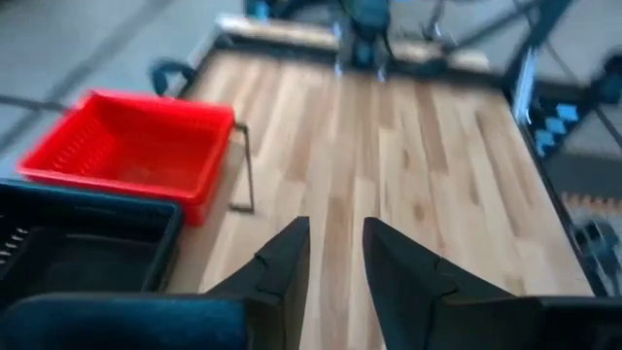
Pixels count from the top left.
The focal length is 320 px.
Splitting the image down the middle, would the left piece hold more or less of the red basket @ <134, 145> than the right piece?
Answer:
More.
To slip past the red basket @ <134, 145> without contact, should the gripper travel along the left or right part of the frame?
Answer:
Right.
